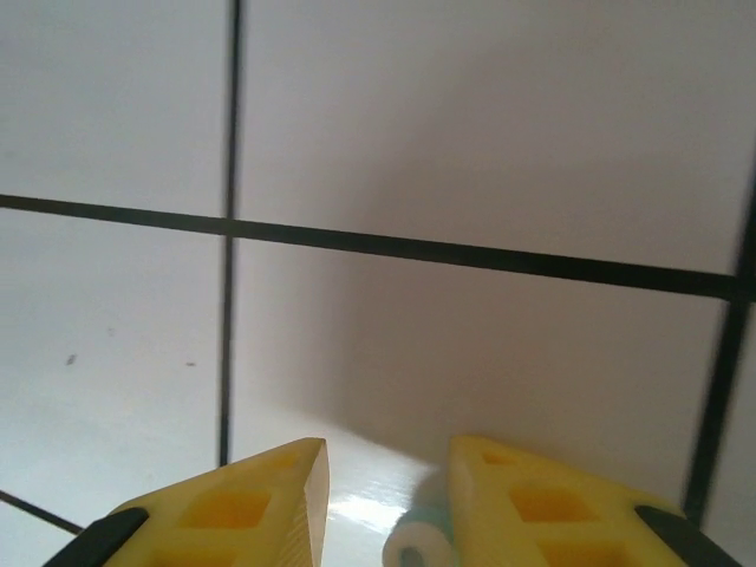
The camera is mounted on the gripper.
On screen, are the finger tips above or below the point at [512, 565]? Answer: Above
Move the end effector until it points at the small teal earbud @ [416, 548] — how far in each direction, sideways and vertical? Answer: 6 millimeters to the right, 22 millimeters down
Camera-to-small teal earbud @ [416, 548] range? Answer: Approx. 100 millimeters
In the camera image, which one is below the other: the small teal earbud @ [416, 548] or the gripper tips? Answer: The small teal earbud @ [416, 548]
